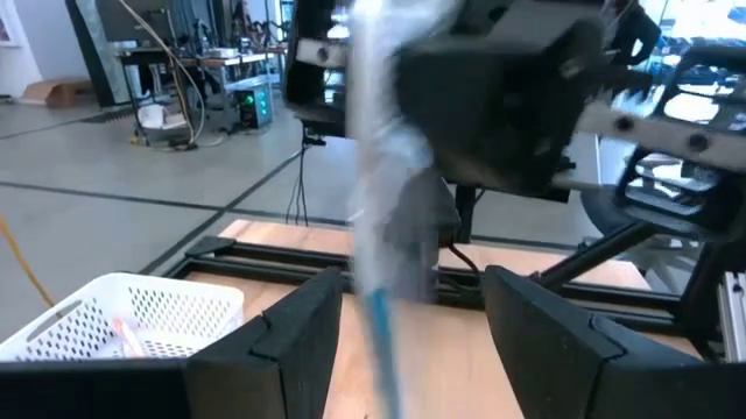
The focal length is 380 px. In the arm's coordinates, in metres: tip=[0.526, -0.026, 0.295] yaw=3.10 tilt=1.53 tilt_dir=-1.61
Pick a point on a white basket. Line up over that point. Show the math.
White basket: at (180, 313)
Spot straight below the gripper: below the image
Offset right in the image: about -0.248 m
Offset up in the image: about 0.284 m
Image right, in the arm's axes = (cos(yaw), sin(yaw)) = (cos(3.10), sin(3.10)) = (-0.999, 0.042)
Image up, in the arm's axes = (-sin(yaw), cos(yaw)) = (-0.042, -0.999)
Move = offset right * image right + offset up * image up = -0.248 * (-0.999, 0.042) + 0.284 * (-0.042, -0.999) = (0.236, -0.294) m
Target = tip + move = (0.526, -0.026) + (0.236, -0.294) = (0.762, -0.320) m
Length of the move = sqrt(0.236^2 + (-0.294)^2) = 0.377 m
Lined up before the move (within 0.02 m)? 0.377 >= 0.02, so no
